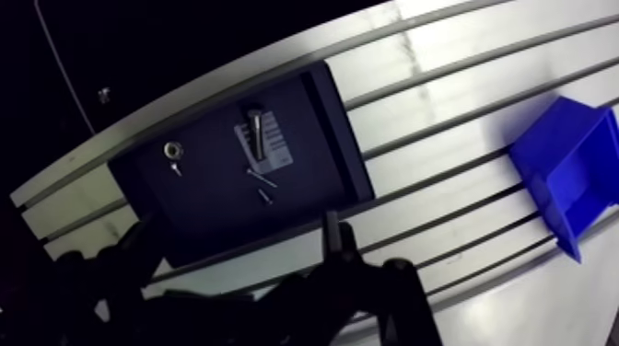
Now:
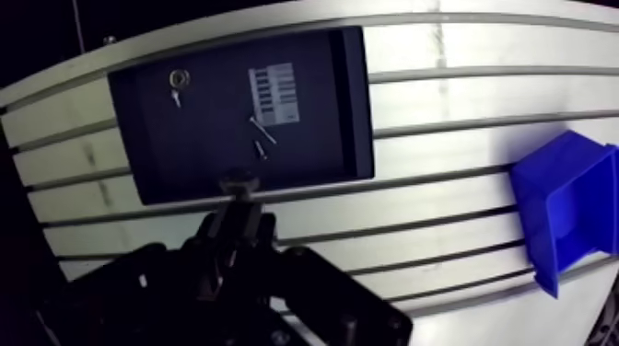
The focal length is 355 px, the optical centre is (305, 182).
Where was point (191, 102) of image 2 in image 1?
[189, 169]
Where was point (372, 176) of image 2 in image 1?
[373, 196]
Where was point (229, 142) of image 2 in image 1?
[235, 195]
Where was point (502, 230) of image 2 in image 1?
[515, 208]
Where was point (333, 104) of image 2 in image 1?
[321, 138]
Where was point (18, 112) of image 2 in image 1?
[37, 207]
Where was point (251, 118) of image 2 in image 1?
[248, 170]
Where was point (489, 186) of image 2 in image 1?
[492, 171]
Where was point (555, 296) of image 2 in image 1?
[578, 260]
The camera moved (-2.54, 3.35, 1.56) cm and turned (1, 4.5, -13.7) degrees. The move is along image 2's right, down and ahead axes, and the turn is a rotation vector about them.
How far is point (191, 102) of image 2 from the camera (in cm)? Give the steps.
Match in image 1: (189, 169)
Lens distortion: too large to triangulate
Depth by eye ≈ 28.6 cm
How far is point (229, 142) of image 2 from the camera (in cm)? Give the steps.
Match in image 1: (235, 195)
Lens distortion: small
Corrected for the turn = (235, 195) rotated by (-1, -4.5, 13.7) degrees = (204, 181)
Shift in y = 181 - 142 = 39 px
Pixels from centre = 181 - 182 = -1 px
Depth = (focal length * move down - pixels from centre * move ahead) / shift = (355 * 3.35 - (-1) * 1.56) / 39 = (1189.25 - (-1.56)) / 39 = 1190.81 / 39 = 30.5 cm
